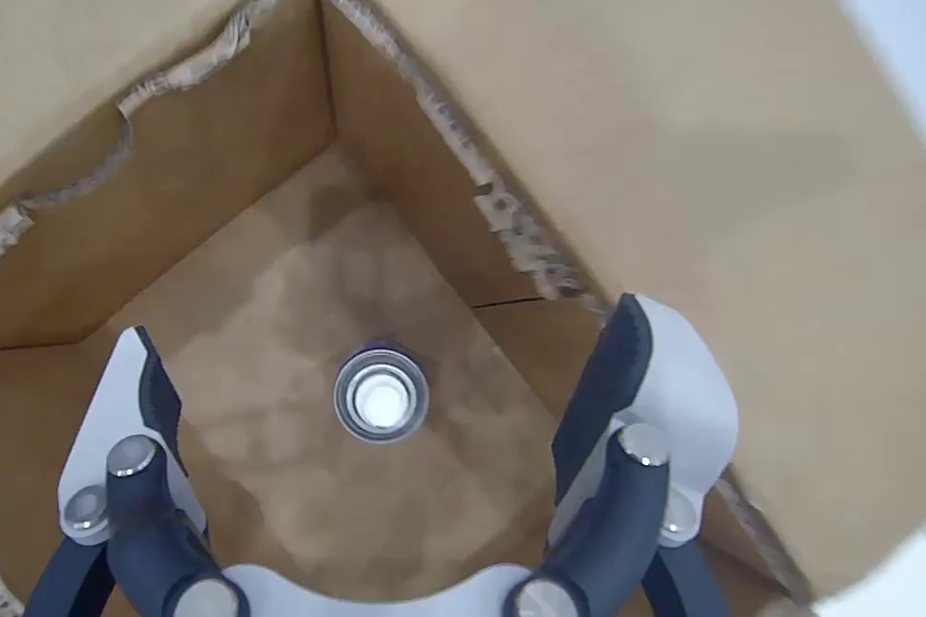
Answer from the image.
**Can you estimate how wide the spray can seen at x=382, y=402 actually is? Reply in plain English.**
About 4.2 cm, judging by the image.

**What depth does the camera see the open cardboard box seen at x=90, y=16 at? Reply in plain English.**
It's 14.8 cm away.

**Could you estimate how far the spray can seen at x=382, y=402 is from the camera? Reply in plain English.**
The camera is 20.0 cm from the spray can seen at x=382, y=402.

